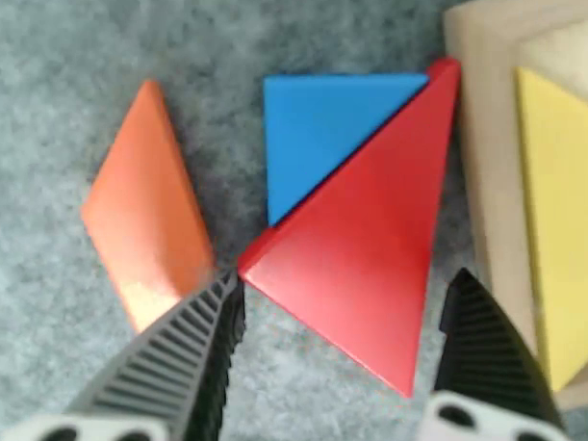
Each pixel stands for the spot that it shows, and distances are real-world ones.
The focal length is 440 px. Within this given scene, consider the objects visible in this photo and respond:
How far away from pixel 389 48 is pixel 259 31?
0.036 metres

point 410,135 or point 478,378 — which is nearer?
point 478,378

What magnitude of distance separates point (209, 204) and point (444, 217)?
77 mm

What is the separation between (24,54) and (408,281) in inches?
4.94

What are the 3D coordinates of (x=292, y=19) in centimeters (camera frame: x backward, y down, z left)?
(-11.3, -5.2, 0.1)

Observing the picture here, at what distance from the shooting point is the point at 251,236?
14.9 centimetres

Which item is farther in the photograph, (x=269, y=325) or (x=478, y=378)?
(x=269, y=325)

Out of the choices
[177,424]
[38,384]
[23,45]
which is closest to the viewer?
[177,424]

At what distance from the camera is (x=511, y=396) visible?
8.0 centimetres

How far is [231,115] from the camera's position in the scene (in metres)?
0.128

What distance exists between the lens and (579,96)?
0.377 feet

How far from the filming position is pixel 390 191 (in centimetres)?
12.3

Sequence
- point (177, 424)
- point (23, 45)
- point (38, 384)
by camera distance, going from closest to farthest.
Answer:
point (177, 424)
point (23, 45)
point (38, 384)

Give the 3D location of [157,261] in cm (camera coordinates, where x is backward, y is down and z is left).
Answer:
(-13.6, 1.3, 4.3)

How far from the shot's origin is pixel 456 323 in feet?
0.344

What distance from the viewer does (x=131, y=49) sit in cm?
11.7

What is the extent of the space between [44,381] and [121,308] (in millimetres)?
46

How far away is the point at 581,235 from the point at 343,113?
0.080 meters

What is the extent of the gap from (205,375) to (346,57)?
0.088 m

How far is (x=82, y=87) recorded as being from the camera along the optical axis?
0.121 metres

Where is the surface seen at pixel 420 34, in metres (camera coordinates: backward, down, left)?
(-0.118, -0.050, -0.034)

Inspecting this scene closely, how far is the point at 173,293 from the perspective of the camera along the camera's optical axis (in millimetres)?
140

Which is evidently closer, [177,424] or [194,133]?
[177,424]
